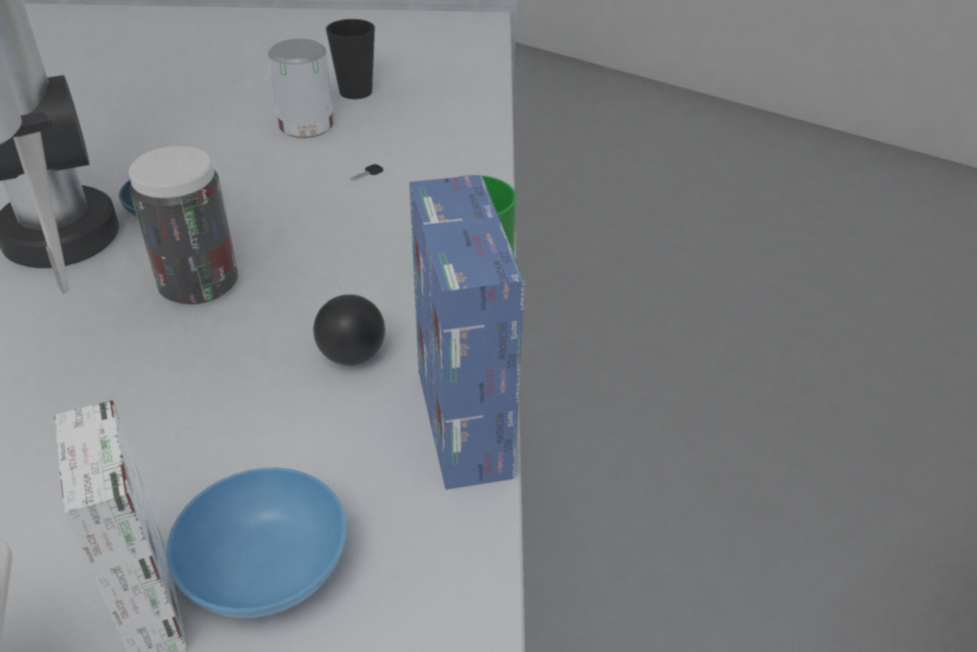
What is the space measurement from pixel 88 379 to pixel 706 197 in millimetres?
2073

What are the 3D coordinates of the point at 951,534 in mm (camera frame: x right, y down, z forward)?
(871, 391, 1687)

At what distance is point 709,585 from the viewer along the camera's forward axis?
1.593 m

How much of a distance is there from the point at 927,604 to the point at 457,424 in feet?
4.104

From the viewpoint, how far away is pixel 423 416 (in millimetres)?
804

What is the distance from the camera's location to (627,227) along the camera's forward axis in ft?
8.104

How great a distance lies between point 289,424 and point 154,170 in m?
0.279

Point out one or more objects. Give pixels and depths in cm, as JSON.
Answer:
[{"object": "box", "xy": [467, 328], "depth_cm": 63.3}, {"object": "can", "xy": [301, 87], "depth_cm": 114.8}]

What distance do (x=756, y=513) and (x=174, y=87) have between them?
4.163 feet

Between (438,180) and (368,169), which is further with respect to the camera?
(368,169)

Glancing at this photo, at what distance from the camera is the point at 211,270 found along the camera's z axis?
901 mm

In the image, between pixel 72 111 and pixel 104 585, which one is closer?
pixel 104 585

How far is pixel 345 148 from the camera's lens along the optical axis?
117.8cm

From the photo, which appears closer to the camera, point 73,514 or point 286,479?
point 73,514

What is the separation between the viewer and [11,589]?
661 mm

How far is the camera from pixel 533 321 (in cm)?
215.4

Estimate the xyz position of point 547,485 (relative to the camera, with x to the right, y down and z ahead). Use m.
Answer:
(0.116, 0.313, 1.764)

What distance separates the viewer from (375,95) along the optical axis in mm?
1299
